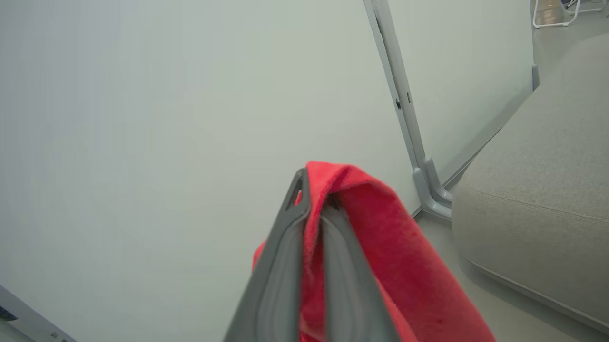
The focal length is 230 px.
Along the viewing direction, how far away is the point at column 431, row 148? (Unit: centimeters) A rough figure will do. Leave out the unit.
85
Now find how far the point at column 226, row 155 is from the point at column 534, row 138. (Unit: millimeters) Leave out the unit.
707
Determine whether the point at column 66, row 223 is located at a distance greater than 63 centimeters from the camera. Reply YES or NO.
NO
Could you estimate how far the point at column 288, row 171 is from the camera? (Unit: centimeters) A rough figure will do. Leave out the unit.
58
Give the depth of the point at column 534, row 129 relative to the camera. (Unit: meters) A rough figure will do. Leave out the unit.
0.54
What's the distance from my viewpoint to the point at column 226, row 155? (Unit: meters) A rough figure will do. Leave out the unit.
0.50
